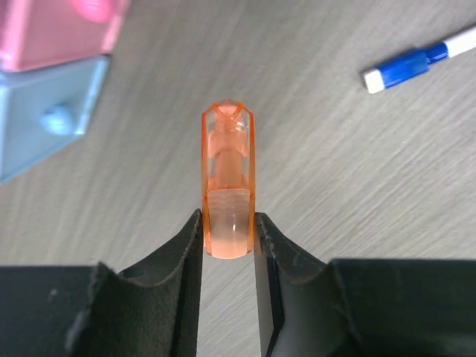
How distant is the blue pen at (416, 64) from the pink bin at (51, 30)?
7.3 inches.

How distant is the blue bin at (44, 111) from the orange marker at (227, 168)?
4.7 inches.

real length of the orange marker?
3.1 inches.

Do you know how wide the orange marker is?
1.0 inches.

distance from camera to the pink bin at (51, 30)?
5.5 inches.

